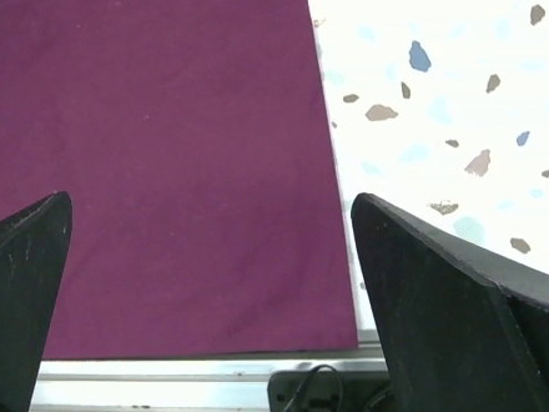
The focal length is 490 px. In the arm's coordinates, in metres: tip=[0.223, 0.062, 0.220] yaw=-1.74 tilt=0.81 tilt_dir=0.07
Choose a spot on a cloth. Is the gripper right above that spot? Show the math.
Cloth: pixel (112, 54)
Going straight down, the gripper lands at: (284, 145)
Gap right in the picture ≈ -0.129 m
Gap up in the picture ≈ 0.066 m
Picture right, in the arm's axes = (cos(yaw), sin(yaw)) = (cos(-1.74), sin(-1.74)) = (-0.168, -0.986)
Picture up, in the arm's axes = (-sin(yaw), cos(yaw)) = (0.986, -0.168)
Move = gap right × picture right + gap up × picture up = -0.129 × (-0.168, -0.986) + 0.066 × (0.986, -0.168) = (0.087, 0.116) m
New position = tip + move = (0.223, 0.062) + (0.087, 0.116) = (0.310, 0.178) m
Length of the move = √(0.087² + 0.116²) = 0.145 m
Lined up (within 0.02 m)? 0.145 ≥ 0.02, so no
